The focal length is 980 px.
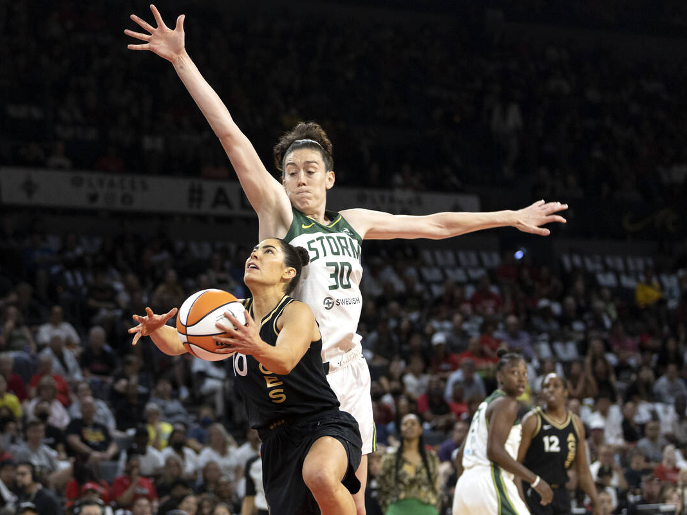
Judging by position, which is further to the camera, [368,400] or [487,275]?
[487,275]

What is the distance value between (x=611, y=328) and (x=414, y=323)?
4.28m

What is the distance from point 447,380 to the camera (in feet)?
48.3

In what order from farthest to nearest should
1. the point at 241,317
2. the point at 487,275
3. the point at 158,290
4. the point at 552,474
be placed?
the point at 487,275 → the point at 158,290 → the point at 552,474 → the point at 241,317

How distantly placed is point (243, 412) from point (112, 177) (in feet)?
19.2

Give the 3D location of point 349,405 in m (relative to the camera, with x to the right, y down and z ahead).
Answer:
(0.03, 0.79, 5.22)

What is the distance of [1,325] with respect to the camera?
13.5 m

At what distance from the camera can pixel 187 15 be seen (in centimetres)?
2226

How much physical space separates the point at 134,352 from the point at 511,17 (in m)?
16.6

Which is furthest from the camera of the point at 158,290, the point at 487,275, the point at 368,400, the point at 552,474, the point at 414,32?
the point at 414,32

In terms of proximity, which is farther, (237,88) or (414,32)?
(414,32)

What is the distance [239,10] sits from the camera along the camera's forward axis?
2338 centimetres

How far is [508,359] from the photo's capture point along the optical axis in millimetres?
7669

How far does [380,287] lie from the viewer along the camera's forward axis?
1770cm

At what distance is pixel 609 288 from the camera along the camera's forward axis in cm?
2042

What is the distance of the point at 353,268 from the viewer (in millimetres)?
5183

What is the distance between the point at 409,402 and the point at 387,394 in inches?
16.1

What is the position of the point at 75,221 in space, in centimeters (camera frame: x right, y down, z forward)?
(-496, -67, 1811)

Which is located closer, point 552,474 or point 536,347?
point 552,474

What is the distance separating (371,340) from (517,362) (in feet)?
26.0

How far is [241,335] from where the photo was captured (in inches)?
160

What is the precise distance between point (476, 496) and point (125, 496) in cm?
448

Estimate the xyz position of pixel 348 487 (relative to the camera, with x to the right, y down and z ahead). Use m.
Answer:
(0.02, 1.11, 4.71)
